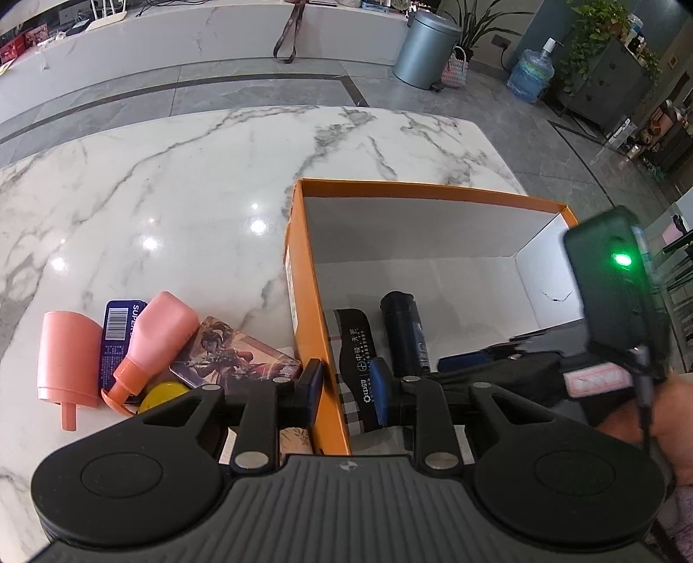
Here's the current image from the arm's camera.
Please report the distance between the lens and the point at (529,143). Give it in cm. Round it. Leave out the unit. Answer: 144
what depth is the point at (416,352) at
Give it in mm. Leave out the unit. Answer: 251
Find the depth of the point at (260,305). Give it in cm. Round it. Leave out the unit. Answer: 28
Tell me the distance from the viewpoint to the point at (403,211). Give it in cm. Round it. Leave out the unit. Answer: 26
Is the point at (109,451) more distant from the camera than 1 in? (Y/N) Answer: Y
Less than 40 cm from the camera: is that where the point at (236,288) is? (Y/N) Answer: Y
